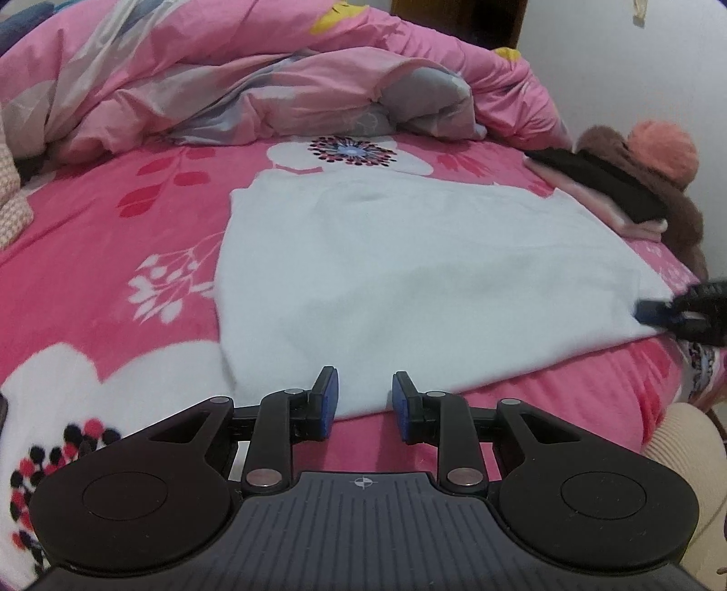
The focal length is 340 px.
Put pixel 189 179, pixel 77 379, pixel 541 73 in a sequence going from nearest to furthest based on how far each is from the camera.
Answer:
1. pixel 77 379
2. pixel 189 179
3. pixel 541 73

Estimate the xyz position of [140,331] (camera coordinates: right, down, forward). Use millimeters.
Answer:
(-129, 18, 165)

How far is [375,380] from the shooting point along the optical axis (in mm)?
167

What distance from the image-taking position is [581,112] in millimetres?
1259

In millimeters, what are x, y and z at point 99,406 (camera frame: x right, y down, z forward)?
(-130, 53, 124)

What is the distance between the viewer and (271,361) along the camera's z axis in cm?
15.6

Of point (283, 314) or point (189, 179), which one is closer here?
point (283, 314)

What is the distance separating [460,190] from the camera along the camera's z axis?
0.381 metres

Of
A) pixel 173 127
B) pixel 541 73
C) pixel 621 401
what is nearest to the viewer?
pixel 621 401

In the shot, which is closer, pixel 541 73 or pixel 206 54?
pixel 206 54

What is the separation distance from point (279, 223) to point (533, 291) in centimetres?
20.0

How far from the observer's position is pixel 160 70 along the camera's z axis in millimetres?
331

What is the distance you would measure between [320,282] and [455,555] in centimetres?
17.2

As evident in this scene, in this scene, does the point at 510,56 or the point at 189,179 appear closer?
the point at 189,179

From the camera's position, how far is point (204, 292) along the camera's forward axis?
0.664 feet

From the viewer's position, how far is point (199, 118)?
412mm

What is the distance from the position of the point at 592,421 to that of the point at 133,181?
498 millimetres

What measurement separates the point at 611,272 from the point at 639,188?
0.466 m

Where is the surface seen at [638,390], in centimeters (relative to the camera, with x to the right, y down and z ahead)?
(21.2, 7.0, 19.3)

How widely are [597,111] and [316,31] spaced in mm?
1493

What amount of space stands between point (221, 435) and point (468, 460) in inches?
2.41

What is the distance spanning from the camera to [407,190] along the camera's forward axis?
1.140 feet

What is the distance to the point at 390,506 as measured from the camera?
53 millimetres
